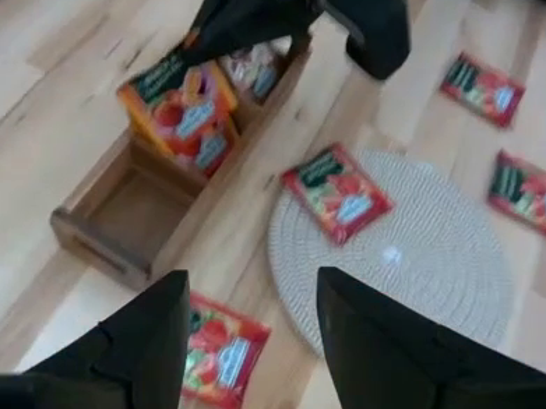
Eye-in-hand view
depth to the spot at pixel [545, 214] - 17.0 in
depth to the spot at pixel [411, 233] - 15.1 in
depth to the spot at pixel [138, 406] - 2.4 in
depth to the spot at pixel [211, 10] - 10.9 in
